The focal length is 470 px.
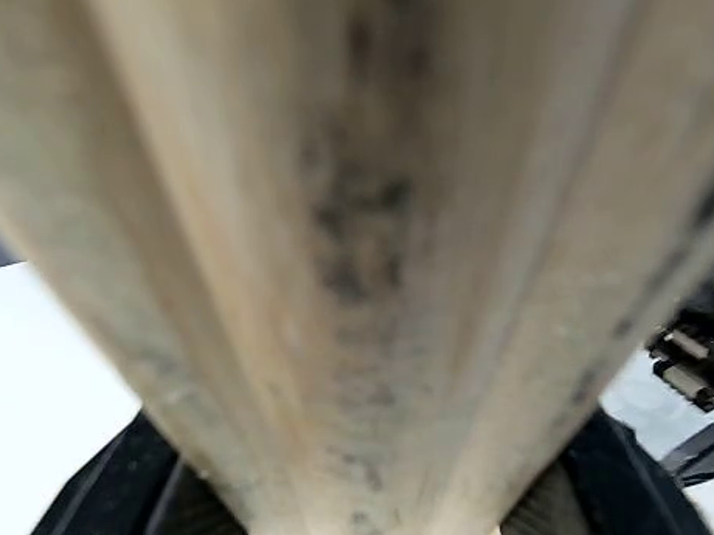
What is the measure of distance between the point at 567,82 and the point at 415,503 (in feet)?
0.172

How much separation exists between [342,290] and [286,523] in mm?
46

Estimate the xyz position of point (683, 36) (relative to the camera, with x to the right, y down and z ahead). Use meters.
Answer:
(0.022, -0.016, 0.033)

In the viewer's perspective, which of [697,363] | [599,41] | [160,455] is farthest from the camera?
[697,363]

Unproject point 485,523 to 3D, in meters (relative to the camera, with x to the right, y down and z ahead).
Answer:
(0.020, 0.039, 0.068)

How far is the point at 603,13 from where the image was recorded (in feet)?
0.104

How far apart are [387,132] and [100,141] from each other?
22mm

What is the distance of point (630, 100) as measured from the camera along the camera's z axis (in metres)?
0.034

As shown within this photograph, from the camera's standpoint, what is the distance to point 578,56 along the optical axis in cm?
3.3

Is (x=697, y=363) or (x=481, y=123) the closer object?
(x=481, y=123)

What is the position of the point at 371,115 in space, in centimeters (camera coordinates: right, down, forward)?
(0.1, -1.0, 3.4)

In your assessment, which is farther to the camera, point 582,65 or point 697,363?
point 697,363

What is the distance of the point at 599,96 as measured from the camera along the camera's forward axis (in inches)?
1.32

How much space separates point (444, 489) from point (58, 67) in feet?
0.191

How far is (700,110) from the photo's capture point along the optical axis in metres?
0.034

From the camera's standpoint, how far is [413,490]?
2.29 inches

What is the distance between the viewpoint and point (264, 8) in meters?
0.031

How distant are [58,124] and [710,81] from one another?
4.7 centimetres

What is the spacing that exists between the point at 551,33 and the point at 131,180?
33 mm

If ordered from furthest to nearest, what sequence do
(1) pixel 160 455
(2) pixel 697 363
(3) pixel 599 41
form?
(2) pixel 697 363 > (1) pixel 160 455 > (3) pixel 599 41

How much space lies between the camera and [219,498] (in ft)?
0.209

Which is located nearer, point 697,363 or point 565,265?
point 565,265

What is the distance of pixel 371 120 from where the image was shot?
0.112 feet
